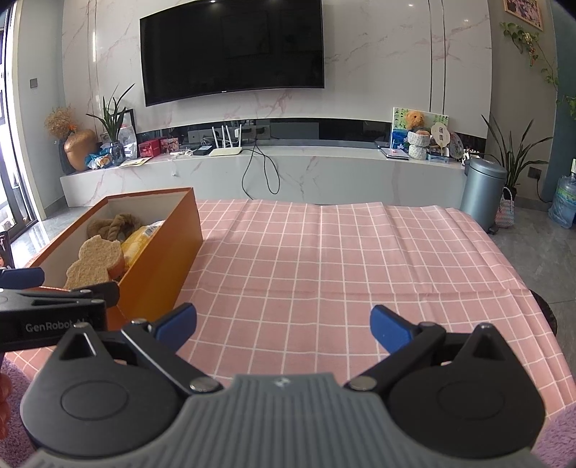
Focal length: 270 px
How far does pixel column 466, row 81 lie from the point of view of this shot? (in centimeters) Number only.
122.8
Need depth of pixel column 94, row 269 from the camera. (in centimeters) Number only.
31.9
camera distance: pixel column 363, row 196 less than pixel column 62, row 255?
No.
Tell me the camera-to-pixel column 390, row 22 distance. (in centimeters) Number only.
113.6
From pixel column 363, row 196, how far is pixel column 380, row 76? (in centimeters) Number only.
77.9
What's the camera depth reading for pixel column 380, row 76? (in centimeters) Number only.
135.4
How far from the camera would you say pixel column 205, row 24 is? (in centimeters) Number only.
119.4
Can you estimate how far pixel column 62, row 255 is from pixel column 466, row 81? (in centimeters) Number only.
209.9
